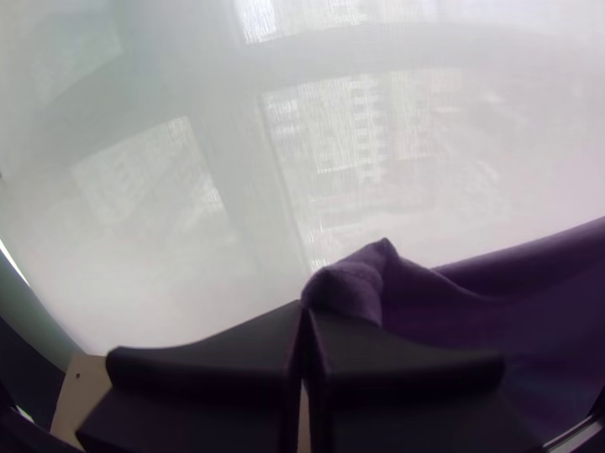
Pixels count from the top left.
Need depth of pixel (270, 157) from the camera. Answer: 33.8 centimetres
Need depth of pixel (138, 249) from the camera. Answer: 39.8 centimetres
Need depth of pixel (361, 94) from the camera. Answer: 29.5 centimetres
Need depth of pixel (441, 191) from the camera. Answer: 35.2 centimetres
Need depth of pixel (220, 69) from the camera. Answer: 28.9 centimetres
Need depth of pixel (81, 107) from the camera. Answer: 28.7 centimetres
